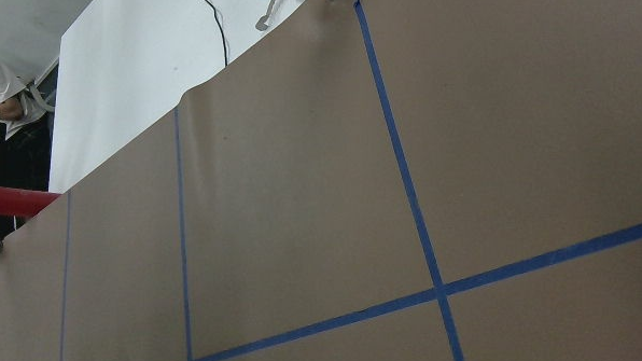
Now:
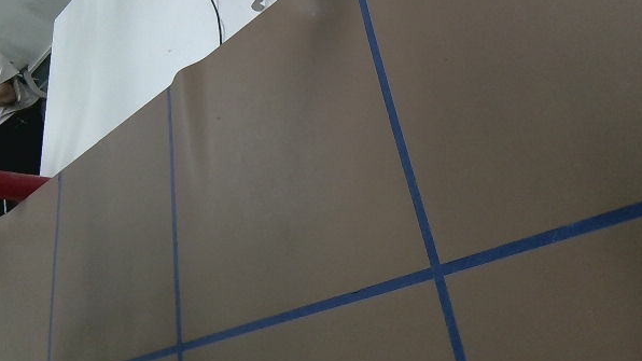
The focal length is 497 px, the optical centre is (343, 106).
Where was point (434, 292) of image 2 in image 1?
[438, 313]
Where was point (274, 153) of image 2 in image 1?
[280, 173]
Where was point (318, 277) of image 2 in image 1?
[324, 296]
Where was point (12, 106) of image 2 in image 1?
[19, 120]
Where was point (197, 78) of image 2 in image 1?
[204, 98]
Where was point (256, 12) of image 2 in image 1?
[261, 32]
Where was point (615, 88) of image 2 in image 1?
[609, 114]
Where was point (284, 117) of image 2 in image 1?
[290, 138]
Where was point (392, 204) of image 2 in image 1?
[396, 225]
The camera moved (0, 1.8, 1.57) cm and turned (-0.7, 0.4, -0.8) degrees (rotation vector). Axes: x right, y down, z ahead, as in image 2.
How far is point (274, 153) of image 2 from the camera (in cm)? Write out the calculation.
In image 1: (280, 173)
Lens distortion: small
With the camera's turn undone = (280, 173) rotated by (0.7, -0.4, 0.8) degrees = (276, 166)
Shift in y = 166 - 153 = 13 px
Pixels from centre = 166 - 106 = 60 px
Depth = (focal length * move down - pixels from centre * move ahead) / shift = (497 * 1.8 - 60 * 1.57) / 13 = (894.6 - 94.2) / 13 = 800.4 / 13 = 61.6 cm
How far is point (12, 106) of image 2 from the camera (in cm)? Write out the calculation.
In image 1: (19, 120)
Lens distortion: small
With the camera's turn undone = (19, 120) rotated by (0.7, -0.4, 0.8) degrees = (14, 109)
Shift in y = 109 - 106 = 3 px, too small to triangulate
Depth: about 224.7 cm
